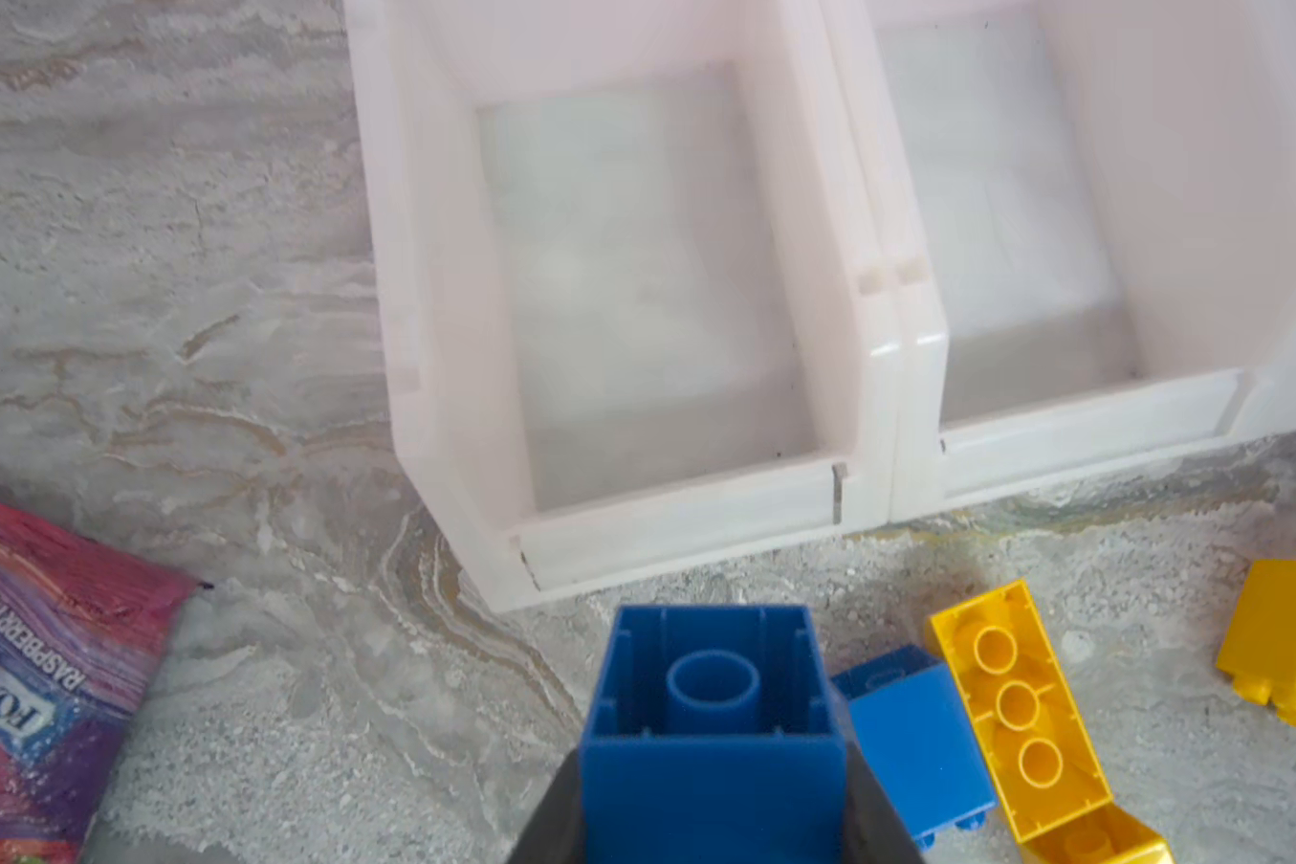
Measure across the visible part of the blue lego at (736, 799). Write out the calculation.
Physical size: about 3.2 cm
Edge pixels: (582, 799), (845, 799)
Apparent size = 845 - 582 = 263 px
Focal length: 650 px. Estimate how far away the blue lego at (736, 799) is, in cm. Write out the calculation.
Distance = focal length * physical size / apparent size = 650 * 3.2 / 263 = 7.9 cm
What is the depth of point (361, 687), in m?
0.213
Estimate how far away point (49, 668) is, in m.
0.185
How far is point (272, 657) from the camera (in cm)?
21.4
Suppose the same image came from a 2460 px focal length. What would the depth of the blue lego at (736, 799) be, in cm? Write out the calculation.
Distance = focal length * physical size / apparent size = 2460 * 3.2 / 263 = 29.9 cm
